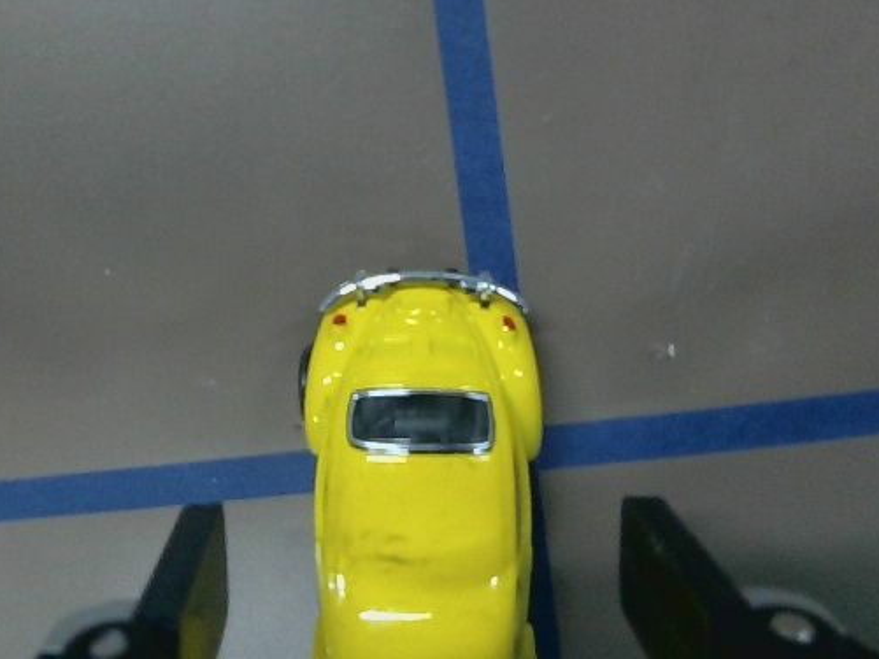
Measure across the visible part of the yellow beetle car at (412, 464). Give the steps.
True size ≈ 4.1 cm
Edges: (316, 464), (528, 464)
Apparent size = 528 - 316 = 212 px
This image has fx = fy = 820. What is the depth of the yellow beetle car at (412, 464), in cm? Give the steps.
Depth = focal length · true size / apparent size = 820 · 4.1 / 212 = 15.9 cm
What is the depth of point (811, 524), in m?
0.179
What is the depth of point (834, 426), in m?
0.175
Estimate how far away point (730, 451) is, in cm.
17.8
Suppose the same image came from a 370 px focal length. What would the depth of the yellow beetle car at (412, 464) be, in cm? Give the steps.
Depth = focal length · true size / apparent size = 370 · 4.1 / 212 = 7.2 cm
